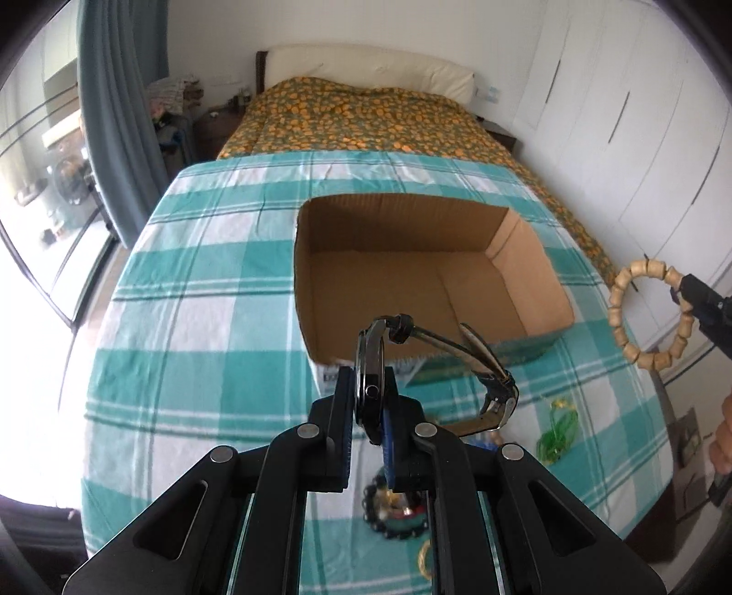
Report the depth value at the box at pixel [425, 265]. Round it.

Approx. 0.39 m.

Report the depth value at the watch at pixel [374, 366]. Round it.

Approx. 0.10 m.

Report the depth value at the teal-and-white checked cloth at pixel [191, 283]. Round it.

Approx. 0.33 m.

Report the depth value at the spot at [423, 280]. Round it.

Approx. 0.37 m.

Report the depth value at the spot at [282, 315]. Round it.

Approx. 0.32 m.

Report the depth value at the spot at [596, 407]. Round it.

Approx. 0.28 m.

